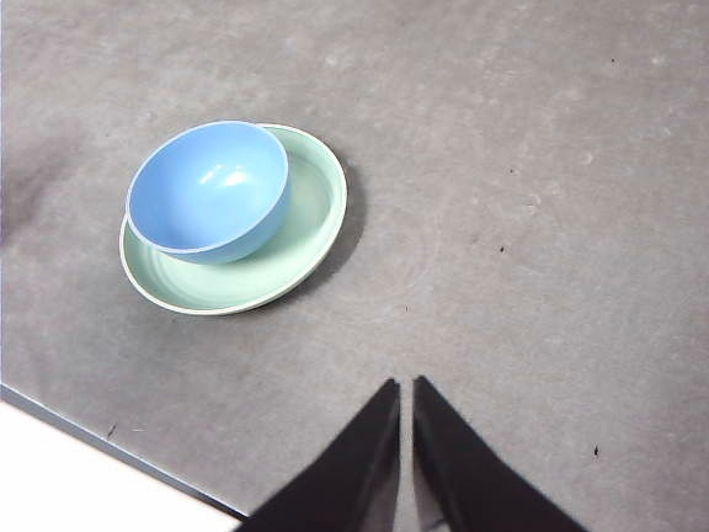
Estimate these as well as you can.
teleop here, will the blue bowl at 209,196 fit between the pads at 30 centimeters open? Yes
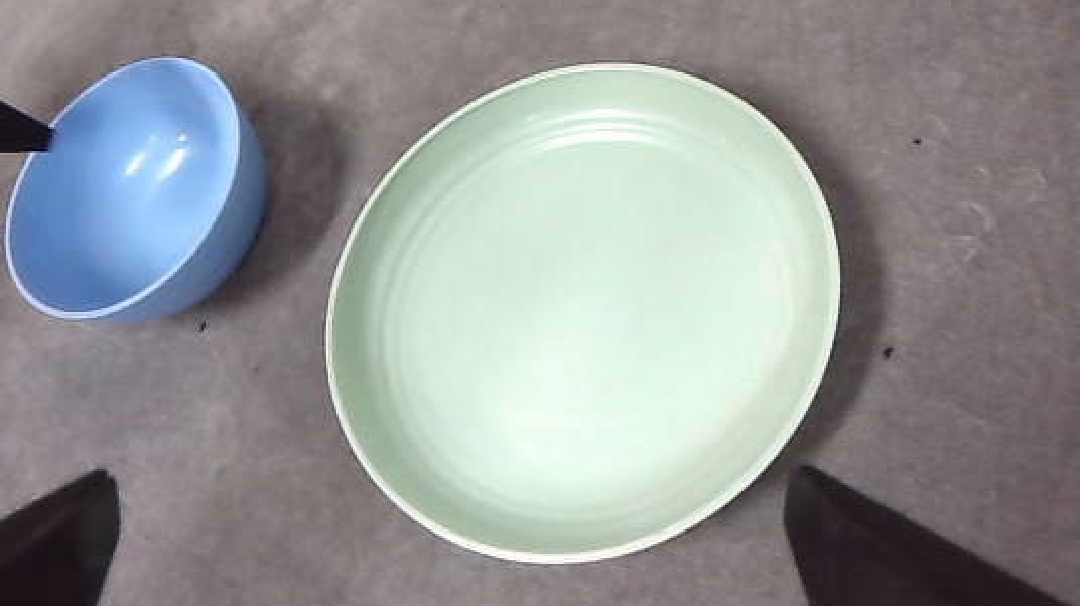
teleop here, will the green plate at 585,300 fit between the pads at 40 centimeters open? Yes
